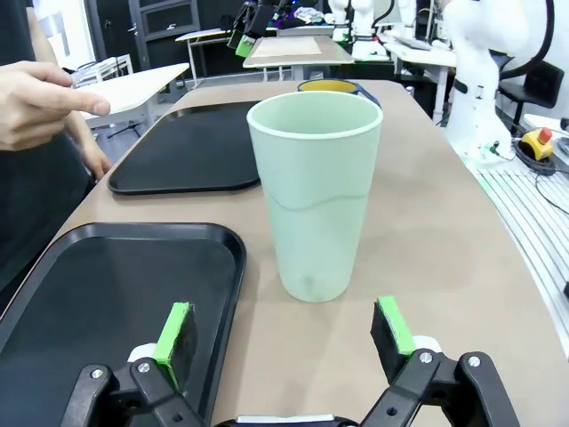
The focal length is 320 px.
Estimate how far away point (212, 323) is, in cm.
25.5
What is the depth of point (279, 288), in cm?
28.6
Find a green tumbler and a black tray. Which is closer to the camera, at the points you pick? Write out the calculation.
Green tumbler: pixel (315, 138), depth ~ 16.6 cm
Black tray: pixel (111, 279), depth ~ 29.8 cm
Comparison: 16.6 < 29.8
Closer to the camera: green tumbler
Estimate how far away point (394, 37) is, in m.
2.126
